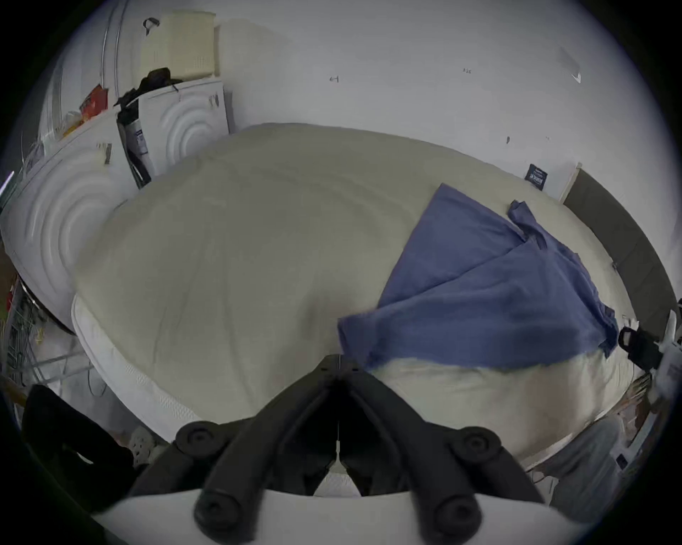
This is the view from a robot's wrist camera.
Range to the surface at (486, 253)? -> 10.3in.
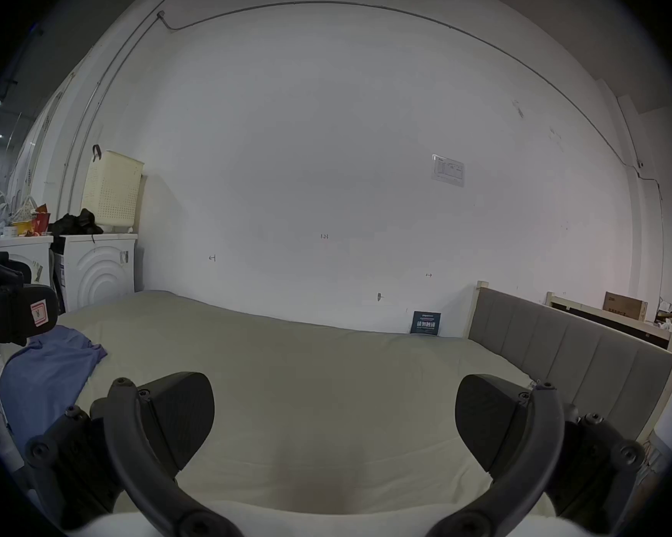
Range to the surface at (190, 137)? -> 41.8in.
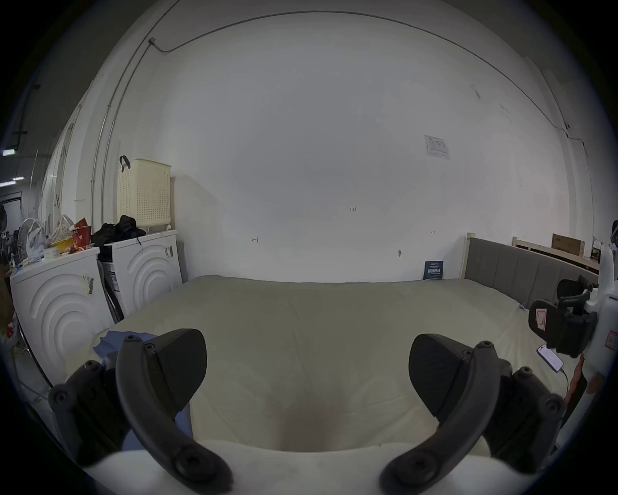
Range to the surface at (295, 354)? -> 19.4in.
